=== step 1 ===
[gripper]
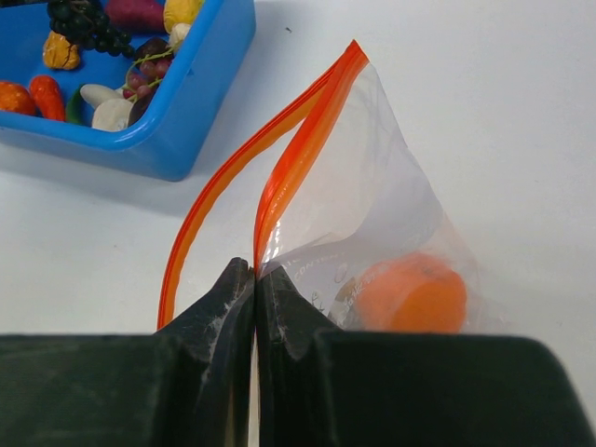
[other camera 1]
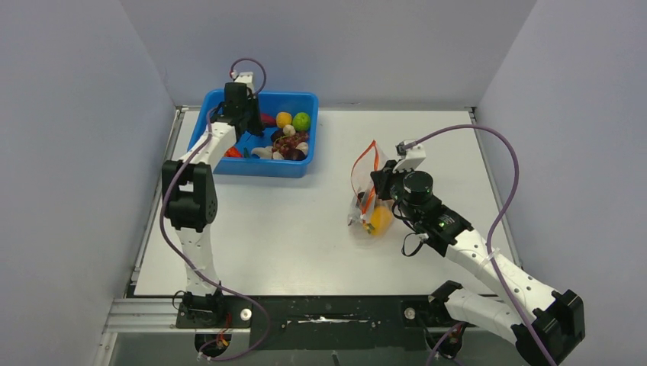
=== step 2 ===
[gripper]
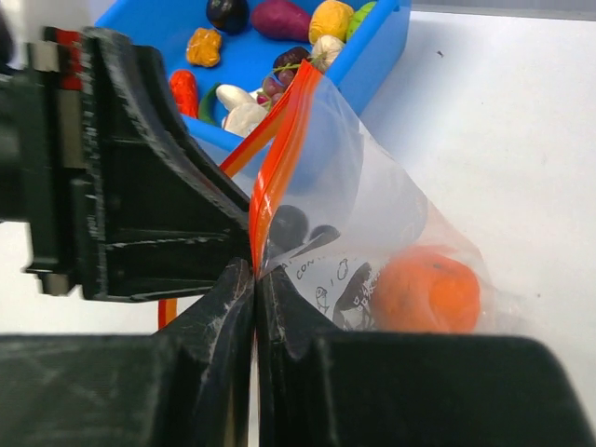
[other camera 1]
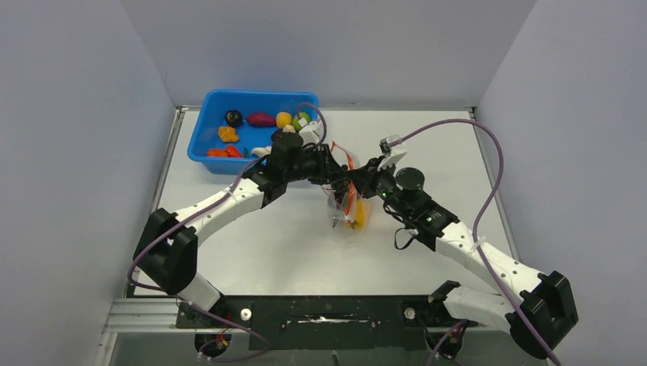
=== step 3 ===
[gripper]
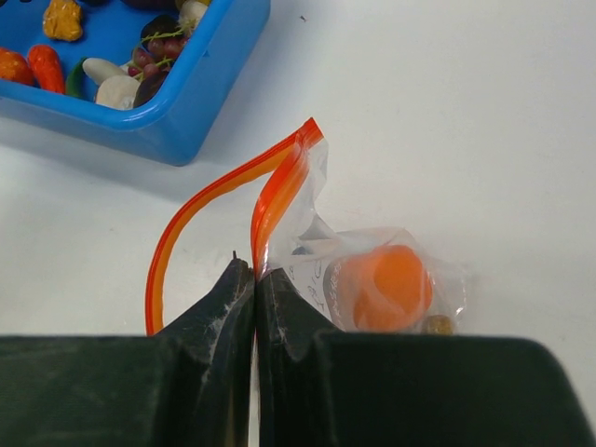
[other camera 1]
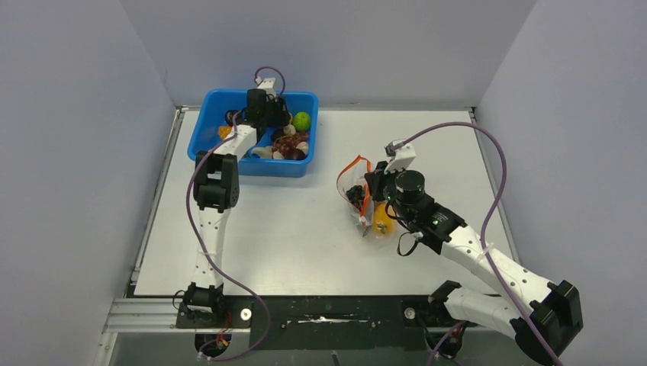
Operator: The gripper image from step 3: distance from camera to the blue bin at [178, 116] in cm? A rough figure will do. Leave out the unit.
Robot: 35
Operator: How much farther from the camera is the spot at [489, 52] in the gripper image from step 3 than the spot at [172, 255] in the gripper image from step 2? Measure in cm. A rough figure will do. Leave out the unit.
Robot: 29
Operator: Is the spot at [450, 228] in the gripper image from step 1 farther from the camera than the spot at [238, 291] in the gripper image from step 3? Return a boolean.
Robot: true
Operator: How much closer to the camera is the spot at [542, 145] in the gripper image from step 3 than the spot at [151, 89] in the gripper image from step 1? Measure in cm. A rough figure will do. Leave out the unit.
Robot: 7
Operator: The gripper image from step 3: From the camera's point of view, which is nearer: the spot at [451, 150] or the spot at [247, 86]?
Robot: spot at [451, 150]
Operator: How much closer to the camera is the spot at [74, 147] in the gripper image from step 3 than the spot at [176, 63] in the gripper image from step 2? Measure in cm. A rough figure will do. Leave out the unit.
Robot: 16
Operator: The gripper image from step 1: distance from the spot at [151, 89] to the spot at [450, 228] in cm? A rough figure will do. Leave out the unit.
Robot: 36
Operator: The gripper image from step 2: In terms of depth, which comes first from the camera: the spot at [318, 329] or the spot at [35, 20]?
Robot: spot at [318, 329]
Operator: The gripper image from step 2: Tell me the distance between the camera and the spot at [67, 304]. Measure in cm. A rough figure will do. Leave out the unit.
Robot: 46
